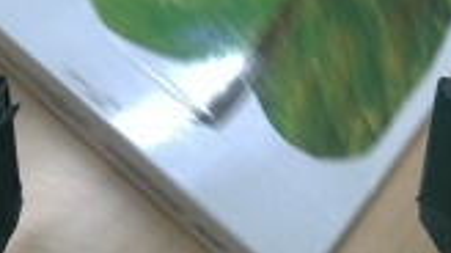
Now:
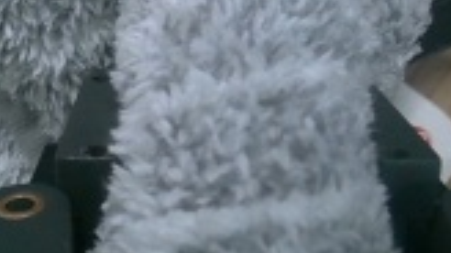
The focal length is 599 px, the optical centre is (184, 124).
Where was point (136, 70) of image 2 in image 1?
out of view
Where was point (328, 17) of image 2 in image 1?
out of view
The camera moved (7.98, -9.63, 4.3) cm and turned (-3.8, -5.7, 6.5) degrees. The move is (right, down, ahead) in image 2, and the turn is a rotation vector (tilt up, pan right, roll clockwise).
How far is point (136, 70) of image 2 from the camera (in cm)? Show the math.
Same point in image 1: out of view, so can't triangulate
Depth by eye ~ 8.2 cm
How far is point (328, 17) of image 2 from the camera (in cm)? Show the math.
Same point in image 1: out of view, so can't triangulate
Depth by eye ~ 8.1 cm
